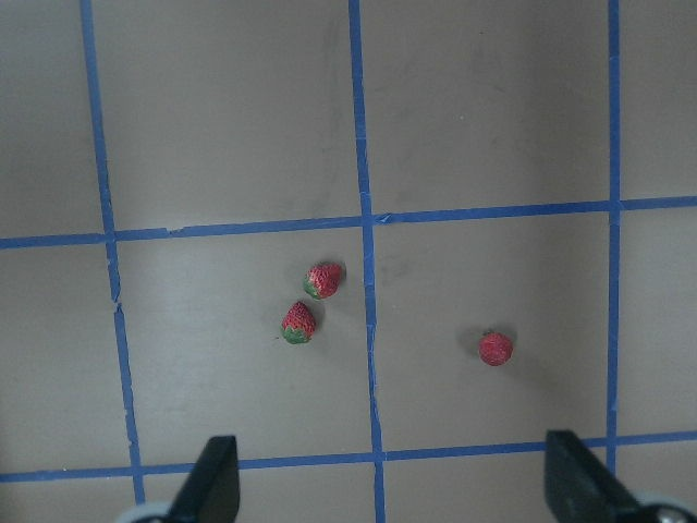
Relative to my fingers, the small red strawberry near (298, 324) is on my left.
The forward offset of the small red strawberry near (298, 324) from the gripper's fingertips along the gripper's axis is 30.0 centimeters.
